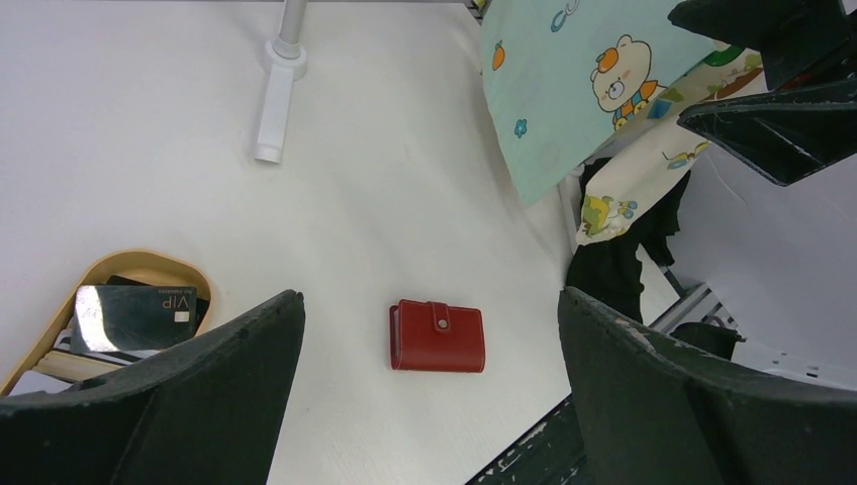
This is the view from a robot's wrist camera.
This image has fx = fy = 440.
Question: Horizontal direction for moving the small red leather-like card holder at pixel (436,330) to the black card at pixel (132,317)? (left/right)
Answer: left

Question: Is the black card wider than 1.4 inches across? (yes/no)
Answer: Yes

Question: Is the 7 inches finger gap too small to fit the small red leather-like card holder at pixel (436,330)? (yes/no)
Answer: No

